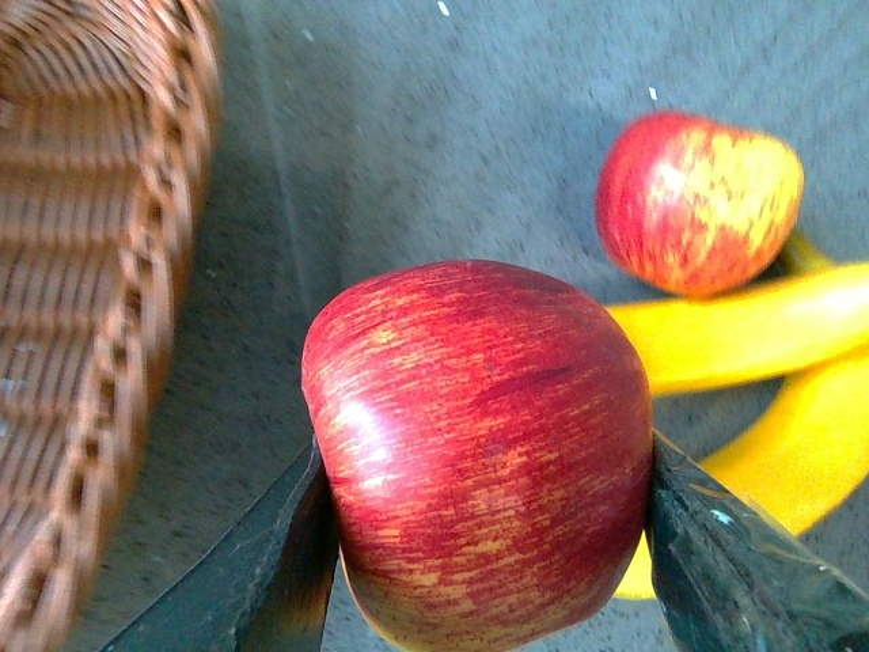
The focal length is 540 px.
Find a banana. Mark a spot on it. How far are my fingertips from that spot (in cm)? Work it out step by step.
Where the fingertips would meet: at (481, 447), depth: about 10.2 cm
Banana: at (767, 329), depth: about 20.9 cm
Ahead = object depth - fingertip depth = 20.9 - 10.2 = 10.7 cm
Right of the fingertips: about 12.1 cm
Down from the fingertips: about -2.3 cm
Total distance = sqrt(ahead^2 + right^2 + down^2) = sqrt(10.7^2 + 12.1^2 + (-2.3)^2) = 16.3 cm
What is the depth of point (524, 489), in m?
0.075
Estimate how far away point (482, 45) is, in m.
0.269
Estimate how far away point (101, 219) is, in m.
0.204
